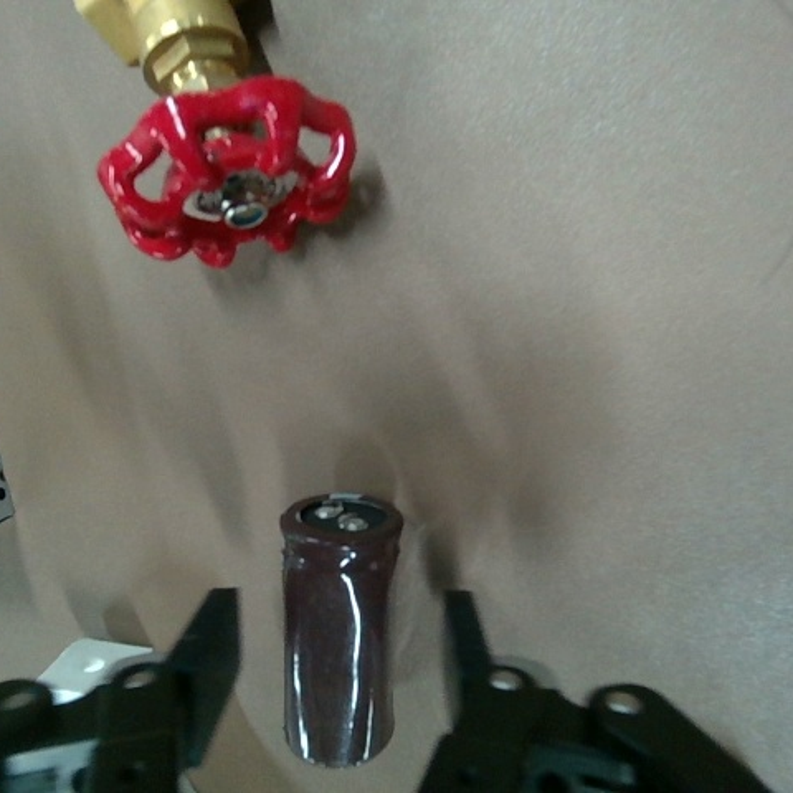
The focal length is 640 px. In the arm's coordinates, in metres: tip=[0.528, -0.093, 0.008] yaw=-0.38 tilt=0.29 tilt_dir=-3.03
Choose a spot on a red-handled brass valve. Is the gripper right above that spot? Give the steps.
Red-handled brass valve: at (227, 174)
Spot straight below the gripper: (338, 645)
Offset right in the image ≈ -0.008 m
Offset up in the image ≈ 0.113 m
Image right, in the arm's axes = (cos(yaw), sin(yaw)) = (cos(-0.38), sin(-0.38)) = (0.929, -0.371)
Image up, in the arm's axes = (-sin(yaw), cos(yaw)) = (0.371, 0.929)
Move = offset right · image right + offset up · image up = -0.008 · (0.929, -0.371) + 0.113 · (0.371, 0.929) = (0.034, 0.108) m
New position = tip + move = (0.528, -0.093) + (0.034, 0.108) = (0.562, 0.015) m
Length of the move = √(0.034² + 0.108²) = 0.113 m
Lined up (within 0.02 m)? 0.113 ≥ 0.02, so no
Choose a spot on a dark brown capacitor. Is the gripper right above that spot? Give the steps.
Dark brown capacitor: at (337, 635)
Spot straight below the gripper: (338, 645)
Offset right in the image ≈ 0.004 m
Offset up in the image ≈ 0.011 m
Image right, in the arm's axes = (cos(yaw), sin(yaw)) = (cos(-0.38), sin(-0.38)) = (0.929, -0.371)
Image up, in the arm's axes = (-sin(yaw), cos(yaw)) = (0.371, 0.929)
Move = offset right · image right + offset up · image up = 0.004 · (0.929, -0.371) + 0.011 · (0.371, 0.929) = (0.008, 0.009) m
New position = tip + move = (0.528, -0.093) + (0.008, 0.009) = (0.536, -0.084) m
Length of the move = √(0.008² + 0.009²) = 0.012 m
Lined up (within 0.02 m)? 0.012 < 0.02, so yes
